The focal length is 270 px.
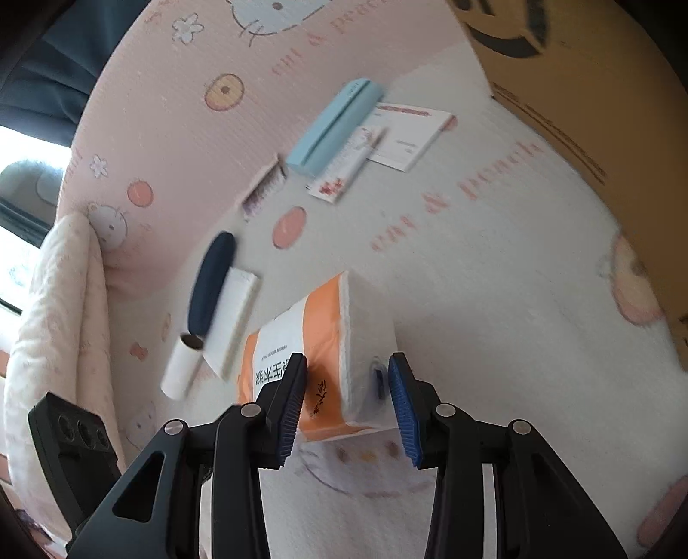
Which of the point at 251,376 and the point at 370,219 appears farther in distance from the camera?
the point at 370,219

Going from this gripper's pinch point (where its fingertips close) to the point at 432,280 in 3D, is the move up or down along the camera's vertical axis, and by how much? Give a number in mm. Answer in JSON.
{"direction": "up", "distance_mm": 43}

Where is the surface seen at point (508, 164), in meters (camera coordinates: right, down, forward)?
(0.126, -0.097, 0.160)

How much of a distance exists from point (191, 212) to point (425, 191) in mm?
445

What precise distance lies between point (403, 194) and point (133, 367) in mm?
676

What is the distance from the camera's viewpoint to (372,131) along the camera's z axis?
0.843 feet

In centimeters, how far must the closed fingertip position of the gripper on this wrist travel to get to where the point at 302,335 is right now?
2.7

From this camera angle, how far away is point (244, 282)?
0.304 meters

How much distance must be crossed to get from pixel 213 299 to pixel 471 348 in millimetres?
315

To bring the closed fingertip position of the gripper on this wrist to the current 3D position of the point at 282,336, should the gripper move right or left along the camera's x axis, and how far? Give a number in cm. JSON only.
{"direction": "left", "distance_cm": 3.8}

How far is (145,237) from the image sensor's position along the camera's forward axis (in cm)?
46.4

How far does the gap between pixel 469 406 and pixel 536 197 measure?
147mm

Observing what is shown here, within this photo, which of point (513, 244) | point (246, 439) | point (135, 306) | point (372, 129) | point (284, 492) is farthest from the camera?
point (135, 306)

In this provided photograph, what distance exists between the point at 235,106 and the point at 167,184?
202 millimetres

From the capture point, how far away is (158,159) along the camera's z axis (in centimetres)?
34.8

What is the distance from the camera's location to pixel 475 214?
0.168m

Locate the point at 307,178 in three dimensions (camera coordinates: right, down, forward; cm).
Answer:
(-4.8, -13.9, 30.7)

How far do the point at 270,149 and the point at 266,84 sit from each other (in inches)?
4.40

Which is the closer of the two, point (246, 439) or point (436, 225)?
point (246, 439)

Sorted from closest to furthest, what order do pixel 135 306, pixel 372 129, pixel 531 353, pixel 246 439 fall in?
pixel 246 439 → pixel 531 353 → pixel 372 129 → pixel 135 306

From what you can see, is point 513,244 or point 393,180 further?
point 393,180

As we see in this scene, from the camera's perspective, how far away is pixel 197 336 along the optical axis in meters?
0.335

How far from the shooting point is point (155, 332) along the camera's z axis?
51.4 centimetres

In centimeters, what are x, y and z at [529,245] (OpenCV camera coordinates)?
(11.7, -2.9, 13.8)

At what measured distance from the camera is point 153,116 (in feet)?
0.935

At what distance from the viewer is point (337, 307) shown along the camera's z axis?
129 millimetres

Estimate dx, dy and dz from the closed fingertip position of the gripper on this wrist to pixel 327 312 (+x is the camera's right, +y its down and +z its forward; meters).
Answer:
(-0.010, -0.025, 0.002)
